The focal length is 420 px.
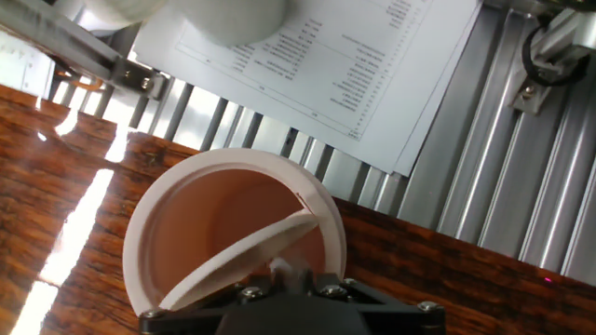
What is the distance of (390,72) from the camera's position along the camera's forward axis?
0.417 meters

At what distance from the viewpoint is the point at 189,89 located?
1.416 feet

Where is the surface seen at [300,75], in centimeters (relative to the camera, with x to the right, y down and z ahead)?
(0.0, -8.8, 42.3)

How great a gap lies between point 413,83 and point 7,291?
1.487ft

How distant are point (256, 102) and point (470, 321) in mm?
288

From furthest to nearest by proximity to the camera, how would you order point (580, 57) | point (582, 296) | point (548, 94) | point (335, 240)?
point (548, 94) > point (582, 296) > point (580, 57) > point (335, 240)

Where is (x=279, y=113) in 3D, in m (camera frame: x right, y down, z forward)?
(-0.021, -0.051, 0.421)

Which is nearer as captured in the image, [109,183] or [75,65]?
[75,65]

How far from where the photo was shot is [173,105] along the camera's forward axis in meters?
0.431

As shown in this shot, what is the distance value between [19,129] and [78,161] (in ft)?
0.245

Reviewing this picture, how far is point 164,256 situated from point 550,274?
338 millimetres

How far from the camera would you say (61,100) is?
440 millimetres

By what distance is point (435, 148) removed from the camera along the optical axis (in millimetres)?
407

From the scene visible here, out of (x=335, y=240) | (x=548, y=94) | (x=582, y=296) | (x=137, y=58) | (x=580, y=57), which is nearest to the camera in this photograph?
(x=335, y=240)

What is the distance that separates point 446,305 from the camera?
38.7 cm

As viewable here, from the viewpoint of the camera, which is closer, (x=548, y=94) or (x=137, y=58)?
(x=548, y=94)

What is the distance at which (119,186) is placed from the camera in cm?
42.5

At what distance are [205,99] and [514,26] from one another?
315 mm

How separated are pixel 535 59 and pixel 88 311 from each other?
1.565ft

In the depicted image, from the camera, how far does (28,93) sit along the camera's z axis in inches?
17.35

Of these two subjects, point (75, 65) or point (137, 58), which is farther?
point (137, 58)

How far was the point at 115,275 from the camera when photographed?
1.357 ft

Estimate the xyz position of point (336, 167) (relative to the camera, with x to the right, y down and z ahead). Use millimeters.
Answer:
(35, 3, 412)
